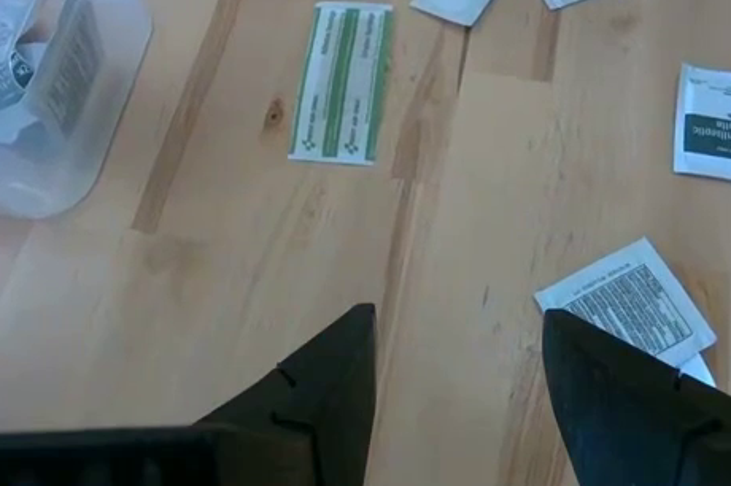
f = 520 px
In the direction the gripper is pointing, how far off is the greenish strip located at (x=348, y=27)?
approx. 18.2 centimeters
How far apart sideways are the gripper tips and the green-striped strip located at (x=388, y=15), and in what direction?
left by 2.6 centimeters
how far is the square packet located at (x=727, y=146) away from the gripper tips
approx. 19.4 centimeters
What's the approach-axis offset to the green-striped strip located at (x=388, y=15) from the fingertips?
approx. 18.7 centimeters
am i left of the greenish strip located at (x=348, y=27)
nope
